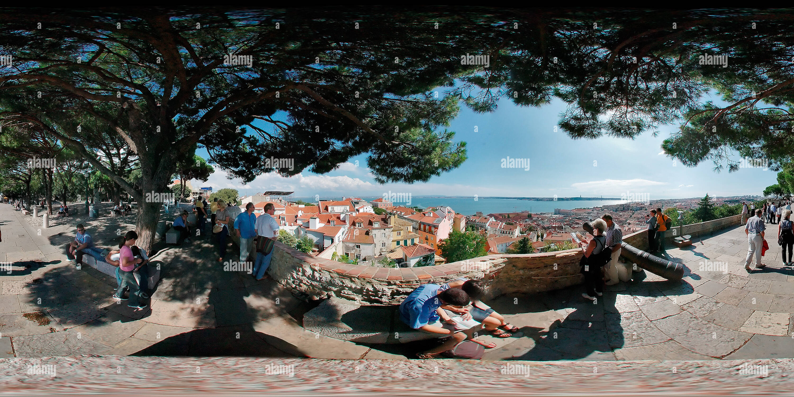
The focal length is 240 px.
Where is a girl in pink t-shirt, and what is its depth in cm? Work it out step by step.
Location: (128, 270)
Endpoints: (127, 232), (130, 306)
Size in pixels = sqrt((130 - 127)^2 + (306 - 232)^2) = 74 px
Actual size: about 135.0 cm
Depth = focal length * actual size / size in pixels = 240 * 135.0 / 74 = 437.8 cm
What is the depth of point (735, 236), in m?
4.916
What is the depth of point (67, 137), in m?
4.927
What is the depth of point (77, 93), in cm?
467.0
